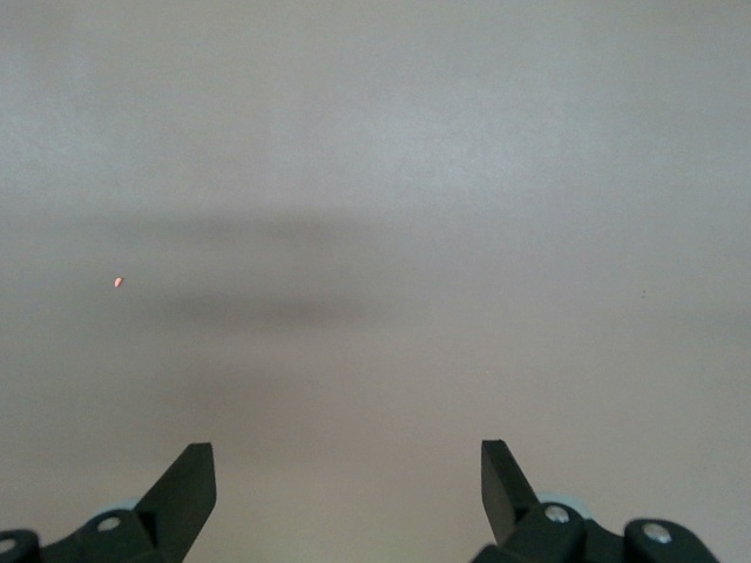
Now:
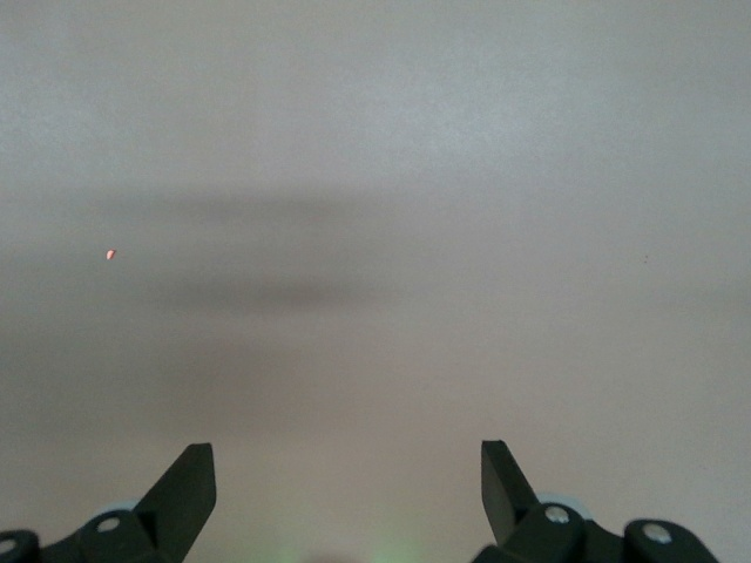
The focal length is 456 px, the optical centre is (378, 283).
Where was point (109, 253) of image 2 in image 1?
[117, 281]
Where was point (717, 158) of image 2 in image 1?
[712, 198]
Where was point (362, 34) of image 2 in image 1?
[370, 76]
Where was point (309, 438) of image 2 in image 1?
[309, 468]
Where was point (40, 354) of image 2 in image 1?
[43, 380]
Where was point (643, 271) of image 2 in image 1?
[642, 306]
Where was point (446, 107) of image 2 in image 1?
[450, 145]
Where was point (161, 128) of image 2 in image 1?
[173, 161]
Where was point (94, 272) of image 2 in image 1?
[101, 299]
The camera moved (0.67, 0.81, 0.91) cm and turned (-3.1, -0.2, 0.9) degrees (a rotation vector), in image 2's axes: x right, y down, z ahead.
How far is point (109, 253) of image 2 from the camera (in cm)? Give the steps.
Match in image 1: (117, 281)
Lens distortion: small
With the camera's turn undone = (117, 281) rotated by (3.1, 0.2, -0.9) degrees = (119, 260)
Parallax in x = 119 - 109 = 10 px
Pixels from centre = 119 - 378 = -259 px
Depth = (focal length × move right - pixels from centre × move ahead) / parallax = (456 × 0.67 - (-259) × 0.91) / 10 = (305.52 - (-235.69)) / 10 = 541.21 / 10 = 54.1 cm
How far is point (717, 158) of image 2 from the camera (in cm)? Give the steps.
Match in image 1: (712, 198)
Lens distortion: small
With the camera's turn undone = (712, 198) rotated by (3.1, 0.2, -0.9) degrees = (717, 167)
Parallax in y = 167 - 158 = 9 px, too small to triangulate
Estimated depth ≈ 51.8 cm
